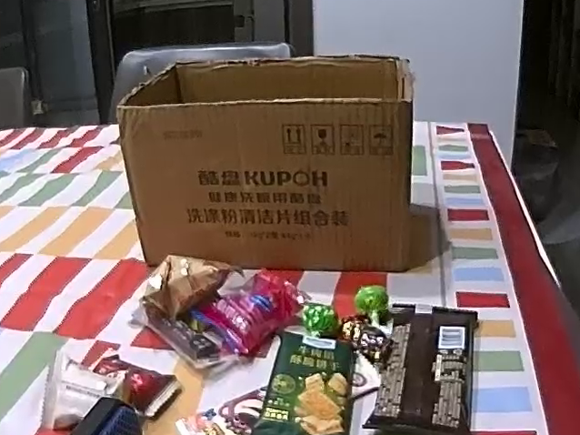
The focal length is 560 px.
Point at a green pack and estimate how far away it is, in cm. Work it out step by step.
Location: (306, 402)
Opposite edges: (266, 389), (349, 407)
Apparent size = sqrt((349 - 266)^2 + (407 - 389)^2) = 85 px
Actual size ≈ 4.9 cm
Distance from the camera = focal length * actual size / apparent size = 560 * 4.9 / 85 = 32.3 cm
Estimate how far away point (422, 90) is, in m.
1.592
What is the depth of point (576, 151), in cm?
295.4
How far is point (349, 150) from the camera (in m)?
0.411
